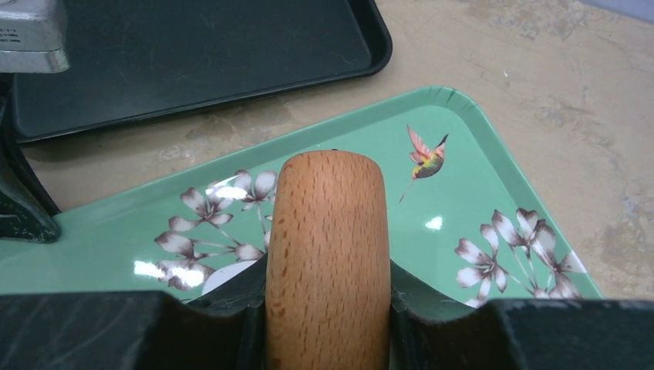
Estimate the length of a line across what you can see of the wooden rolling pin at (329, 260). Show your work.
Physical size ≈ 3.3 cm
Opposite edges: (268, 260), (389, 260)
Size in the image = 389 − 268 = 121 px
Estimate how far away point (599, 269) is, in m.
0.288
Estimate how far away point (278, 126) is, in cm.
29.6
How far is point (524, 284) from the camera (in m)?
0.273
